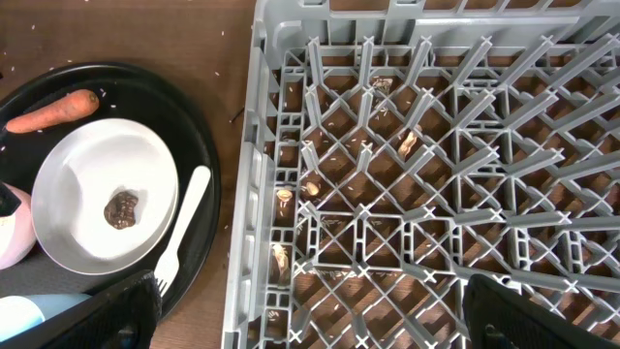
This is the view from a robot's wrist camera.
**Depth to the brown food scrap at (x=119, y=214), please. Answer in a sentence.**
That's 36.4 cm.

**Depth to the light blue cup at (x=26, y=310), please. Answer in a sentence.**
That's 30.2 cm.

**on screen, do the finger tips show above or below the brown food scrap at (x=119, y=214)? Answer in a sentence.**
The finger tips appear below the brown food scrap at (x=119, y=214) in the image.

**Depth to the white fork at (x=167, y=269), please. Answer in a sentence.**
That's 35.6 cm.

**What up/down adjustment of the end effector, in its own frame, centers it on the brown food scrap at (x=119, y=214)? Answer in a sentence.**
Shift 12.3 cm down.

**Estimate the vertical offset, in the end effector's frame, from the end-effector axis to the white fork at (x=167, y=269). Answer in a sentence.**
It's 17.5 cm down in the gripper's frame.

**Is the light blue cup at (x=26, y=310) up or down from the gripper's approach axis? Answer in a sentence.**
Shift down.

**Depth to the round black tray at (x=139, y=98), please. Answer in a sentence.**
That's 41.3 cm.

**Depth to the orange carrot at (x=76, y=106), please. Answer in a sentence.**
That's 38.9 cm.

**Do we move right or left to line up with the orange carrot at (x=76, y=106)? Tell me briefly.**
My answer: left.

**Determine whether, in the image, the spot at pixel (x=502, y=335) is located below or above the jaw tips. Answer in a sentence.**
The spot at pixel (x=502, y=335) appears below the jaw tips in the image.

